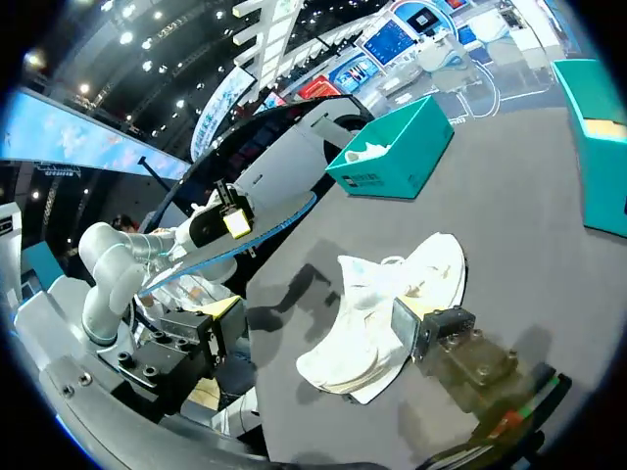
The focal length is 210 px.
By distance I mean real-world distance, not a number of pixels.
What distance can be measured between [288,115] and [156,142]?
185.37 inches

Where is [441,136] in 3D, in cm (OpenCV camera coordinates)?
(35.4, -25.5, 47.9)

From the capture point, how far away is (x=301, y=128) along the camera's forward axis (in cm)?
252.8

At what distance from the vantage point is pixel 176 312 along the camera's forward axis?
0.069 m

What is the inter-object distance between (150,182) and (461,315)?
659.4cm

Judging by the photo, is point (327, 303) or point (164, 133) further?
point (164, 133)

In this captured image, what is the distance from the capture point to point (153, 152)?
4321 mm

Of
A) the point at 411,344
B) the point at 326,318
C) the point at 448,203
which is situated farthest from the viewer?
the point at 326,318

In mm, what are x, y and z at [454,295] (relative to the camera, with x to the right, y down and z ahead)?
(178, 91, 218)

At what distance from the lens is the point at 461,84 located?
115.62 inches

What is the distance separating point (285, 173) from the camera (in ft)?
8.504

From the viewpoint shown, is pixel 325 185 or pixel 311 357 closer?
pixel 311 357

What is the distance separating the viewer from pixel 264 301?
0.716 meters

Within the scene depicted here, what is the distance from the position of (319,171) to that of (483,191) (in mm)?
2548

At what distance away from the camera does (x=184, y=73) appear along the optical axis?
355.7 centimetres

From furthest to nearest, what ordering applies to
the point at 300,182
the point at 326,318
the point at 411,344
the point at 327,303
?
the point at 300,182 > the point at 327,303 > the point at 326,318 > the point at 411,344

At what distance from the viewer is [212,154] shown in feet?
7.516

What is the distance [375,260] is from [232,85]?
19.693 ft

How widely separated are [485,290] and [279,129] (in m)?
2.712

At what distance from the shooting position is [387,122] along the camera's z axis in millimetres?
689

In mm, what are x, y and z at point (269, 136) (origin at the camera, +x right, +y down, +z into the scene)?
(-612, -1141, 2445)

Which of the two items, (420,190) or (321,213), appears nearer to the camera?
(420,190)

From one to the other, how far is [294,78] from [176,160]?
13.748 feet
